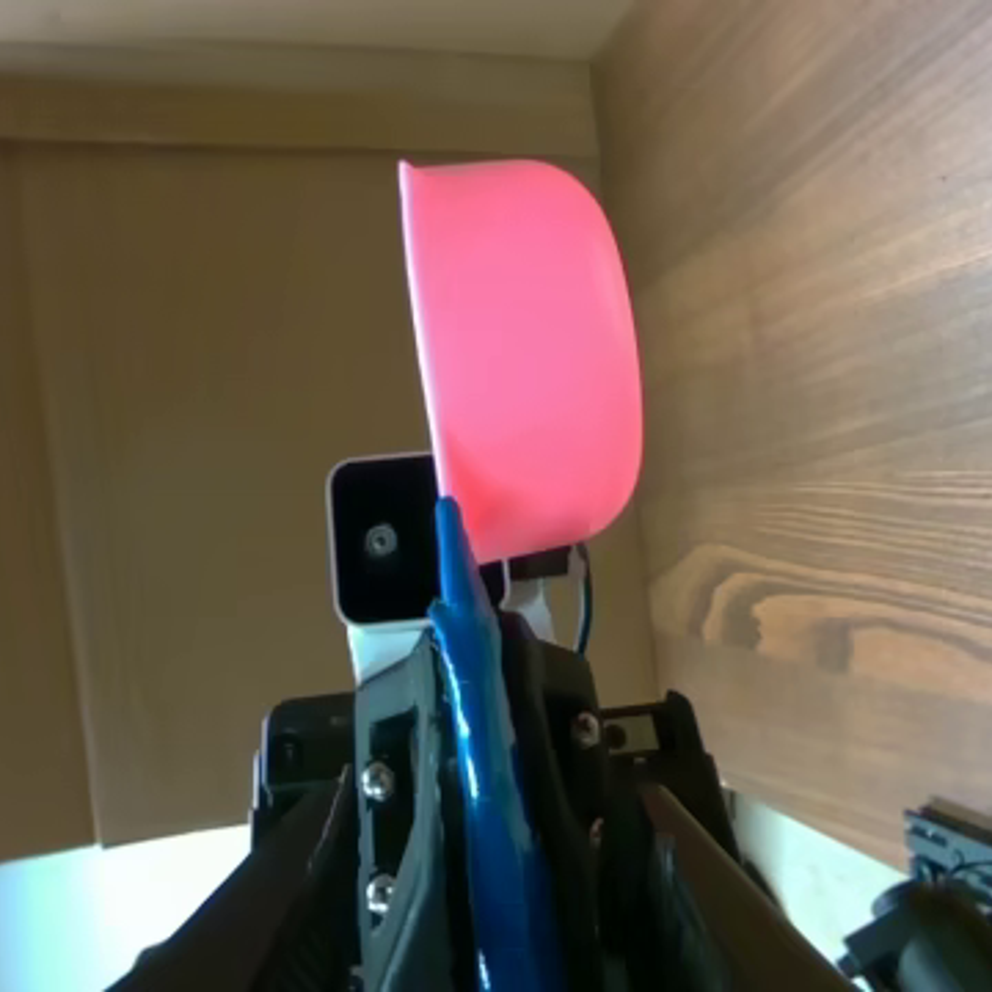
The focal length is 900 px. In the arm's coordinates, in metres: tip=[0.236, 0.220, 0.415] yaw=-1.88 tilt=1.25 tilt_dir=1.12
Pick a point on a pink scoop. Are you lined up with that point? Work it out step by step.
Pink scoop: pixel (511, 249)
Where the gripper would land if it went straight down: (542, 811)
Gap right in the image: about -0.053 m
Gap up in the image: about 0.058 m
Image right, in the arm's axes = (cos(yaw), sin(yaw)) = (cos(-1.88), sin(-1.88)) = (-0.304, -0.953)
Image up, in the arm's axes = (-sin(yaw), cos(yaw)) = (0.953, -0.304)
Move = gap right * image right + gap up * image up = -0.053 * (-0.304, -0.953) + 0.058 * (0.953, -0.304) = (0.071, 0.033) m
Goal = tip + move = (0.236, 0.220) + (0.071, 0.033) = (0.307, 0.253) m
Distance to move = sqrt(0.071^2 + 0.033^2) = 0.078 m
Lined up (within 0.02 m)? 0.078 >= 0.02, so no
